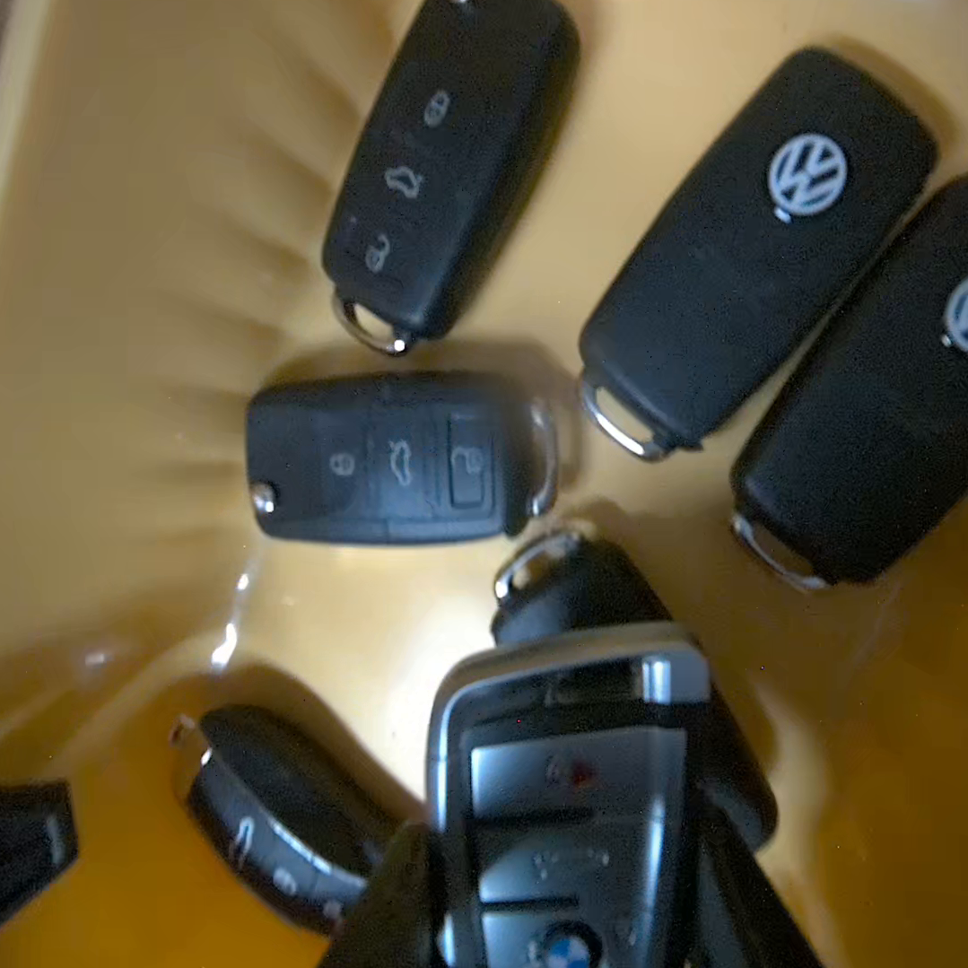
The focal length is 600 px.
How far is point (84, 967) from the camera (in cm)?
11.7
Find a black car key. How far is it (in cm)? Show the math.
Pixel: (802, 187)
Opposite edges: (669, 199), (818, 319)
Span in the image = sqrt((818 - 669)**2 + (319 - 199)**2) = 191 px
Physical span ~ 3.2 cm
Depth = focal length * physical span / span in the image = 600 * 3.2 / 191 = 10.1 cm
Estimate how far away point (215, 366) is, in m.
0.121
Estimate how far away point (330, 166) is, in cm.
12.3
